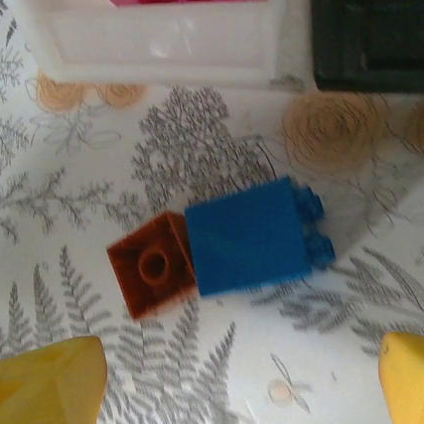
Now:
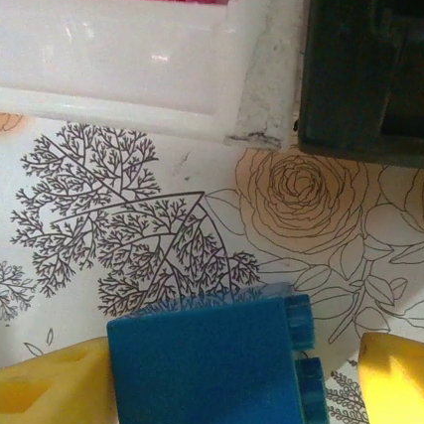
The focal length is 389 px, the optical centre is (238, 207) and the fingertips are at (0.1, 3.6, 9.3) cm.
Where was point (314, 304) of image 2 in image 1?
[337, 208]
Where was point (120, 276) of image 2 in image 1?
[203, 198]
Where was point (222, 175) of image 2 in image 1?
[273, 123]
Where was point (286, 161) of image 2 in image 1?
[318, 110]
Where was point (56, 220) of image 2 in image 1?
[161, 162]
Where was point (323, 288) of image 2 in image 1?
[344, 197]
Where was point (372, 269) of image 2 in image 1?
[380, 182]
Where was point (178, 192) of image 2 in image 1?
[243, 137]
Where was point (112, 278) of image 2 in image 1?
[197, 199]
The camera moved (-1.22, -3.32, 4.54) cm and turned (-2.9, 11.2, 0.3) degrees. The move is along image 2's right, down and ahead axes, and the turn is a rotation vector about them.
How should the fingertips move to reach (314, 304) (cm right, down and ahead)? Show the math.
In image 1: (337, 208)
Lens distortion: small
Corrected for the turn = (337, 208) rotated by (2.9, -11.2, -0.3) degrees = (259, 188)
Parallax in y = 188 - 304 = -116 px
Pixels from centre = 188 - 207 = -19 px
Depth = (focal length · move down - pixels from centre · move ahead) / parallax = (389 · (-3.32) - (-19) · 4.54) / (-116) = (-1291.48 - (-86.26)) / (-116) = -1205.22 / (-116) = 10.4 cm
Right of the camera = (x - centre x) · depth / focal length = (314 - 238) · 10.4 / 389 = 2.0 cm
Down from the camera = (y - centre y) · depth / focal length = (304 - 207) · 10.4 / 389 = 2.6 cm
Offset = (right, down, depth) - fingertips = (2.0, 2.6, 10.4) - (0.1, 3.6, 9.3) = (1.9, -1.0, 1.1) cm
Would closing now pinch that exact spot? maybe
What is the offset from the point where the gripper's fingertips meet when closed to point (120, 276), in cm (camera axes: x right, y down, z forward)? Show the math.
In image 1: (203, 198)
Lens distortion: small
Corrected for the turn = (203, 198) rotated by (2.9, -11.2, -0.3) degrees = (124, 178)
Parallax in y = 178 - 276 = -98 px
Pixels from centre = 178 - 207 = -29 px
Depth = (focal length · move down - pixels from centre · move ahead) / parallax = (389 · (-3.32) - (-29) · 4.54) / (-98) = (-1291.48 - (-131.66)) / (-98) = -1159.82 / (-98) = 11.8 cm
Right of the camera = (x - centre x) · depth / focal length = (120 - 238) · 11.8 / 389 = -3.6 cm
Down from the camera = (y - centre y) · depth / focal length = (276 - 207) · 11.8 / 389 = 2.1 cm
Offset = (right, down, depth) - fingertips = (-3.6, 2.1, 11.8) - (0.1, 3.6, 9.3) = (-3.7, -1.5, 2.5) cm
Would closing now pinch that exact spot? no
